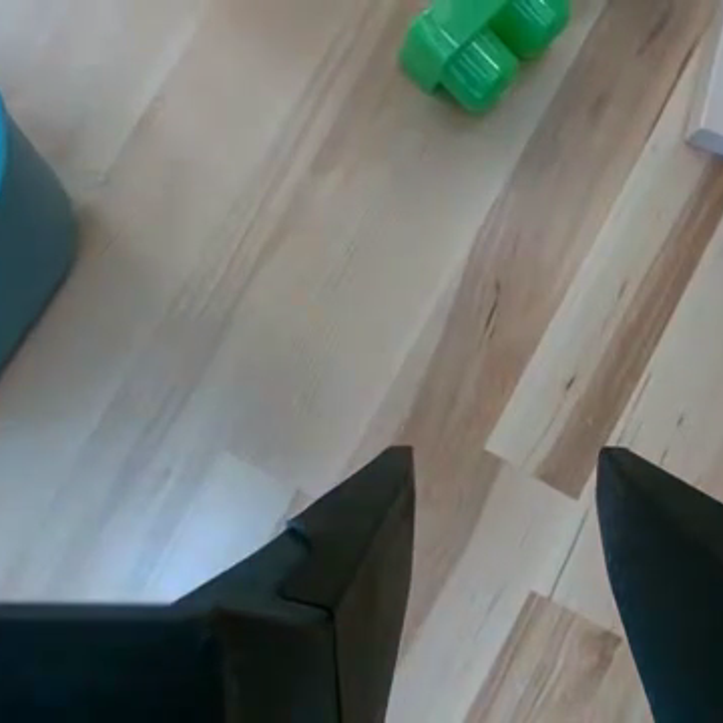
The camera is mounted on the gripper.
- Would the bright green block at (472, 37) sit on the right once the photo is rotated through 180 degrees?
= no
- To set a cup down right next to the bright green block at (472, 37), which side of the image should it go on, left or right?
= right
